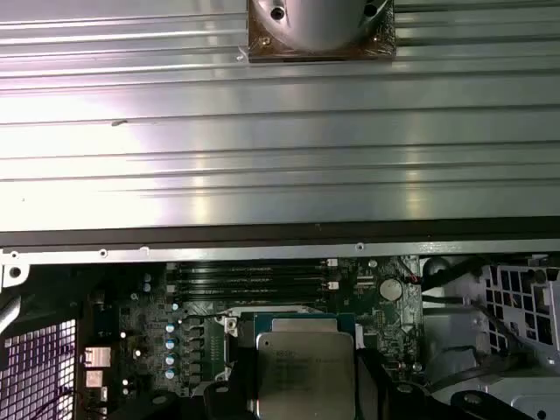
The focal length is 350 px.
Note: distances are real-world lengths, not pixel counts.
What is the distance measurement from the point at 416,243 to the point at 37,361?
276 millimetres

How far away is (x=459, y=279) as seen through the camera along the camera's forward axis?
0.341 m

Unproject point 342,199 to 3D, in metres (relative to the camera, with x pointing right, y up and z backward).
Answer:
(0.066, 0.016, -0.364)

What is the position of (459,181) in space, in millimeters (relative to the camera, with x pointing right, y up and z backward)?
(189, 35, -361)

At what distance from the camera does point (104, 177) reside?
37.6 cm

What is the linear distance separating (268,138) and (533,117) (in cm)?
28.3

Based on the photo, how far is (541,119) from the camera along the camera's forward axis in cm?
36.4

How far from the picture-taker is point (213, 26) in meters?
0.392

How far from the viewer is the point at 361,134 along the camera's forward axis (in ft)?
1.214

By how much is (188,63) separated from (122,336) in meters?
0.295

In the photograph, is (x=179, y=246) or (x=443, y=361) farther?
(x=443, y=361)

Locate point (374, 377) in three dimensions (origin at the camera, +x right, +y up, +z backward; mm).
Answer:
(33, -56, -118)

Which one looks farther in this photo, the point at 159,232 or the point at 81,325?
the point at 81,325

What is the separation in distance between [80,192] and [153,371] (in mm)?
206

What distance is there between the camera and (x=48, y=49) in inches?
15.54

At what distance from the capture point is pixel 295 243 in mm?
183

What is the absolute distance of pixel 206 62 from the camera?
38.7 centimetres

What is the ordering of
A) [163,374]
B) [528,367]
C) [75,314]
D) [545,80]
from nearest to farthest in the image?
[528,367]
[75,314]
[163,374]
[545,80]

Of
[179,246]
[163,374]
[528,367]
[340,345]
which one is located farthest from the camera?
[163,374]

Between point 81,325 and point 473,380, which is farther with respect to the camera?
point 81,325

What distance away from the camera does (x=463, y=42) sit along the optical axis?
376 millimetres

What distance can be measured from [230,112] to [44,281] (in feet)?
0.798

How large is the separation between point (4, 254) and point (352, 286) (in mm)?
262
